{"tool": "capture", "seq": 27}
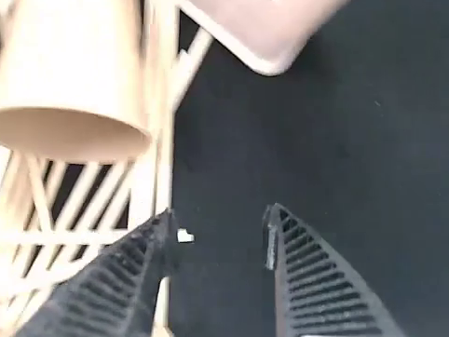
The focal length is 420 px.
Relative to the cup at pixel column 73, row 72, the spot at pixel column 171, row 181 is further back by 79 millimetres.
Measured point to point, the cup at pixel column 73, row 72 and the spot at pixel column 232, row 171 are 116 millimetres apart.
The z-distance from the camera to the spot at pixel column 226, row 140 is 254 millimetres.
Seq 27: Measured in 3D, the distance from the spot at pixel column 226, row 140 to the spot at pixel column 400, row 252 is 132 millimetres.
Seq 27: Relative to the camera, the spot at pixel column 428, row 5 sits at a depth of 302 millimetres.
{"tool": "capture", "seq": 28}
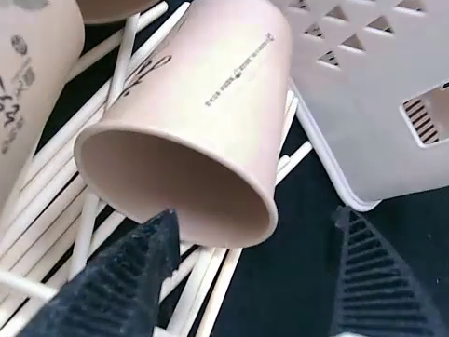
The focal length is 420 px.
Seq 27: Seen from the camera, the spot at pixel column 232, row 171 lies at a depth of 252 millimetres.
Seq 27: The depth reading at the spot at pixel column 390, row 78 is 287 millimetres.
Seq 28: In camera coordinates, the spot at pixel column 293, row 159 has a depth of 231 millimetres.
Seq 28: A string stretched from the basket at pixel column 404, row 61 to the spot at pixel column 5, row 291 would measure 182 millimetres.
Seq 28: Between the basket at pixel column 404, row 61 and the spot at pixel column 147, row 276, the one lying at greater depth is the basket at pixel column 404, row 61.
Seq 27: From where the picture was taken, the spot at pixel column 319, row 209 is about 263 millimetres away.
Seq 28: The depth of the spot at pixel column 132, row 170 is 175 millimetres.
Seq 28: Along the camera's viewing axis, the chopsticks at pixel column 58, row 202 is 166 millimetres out.
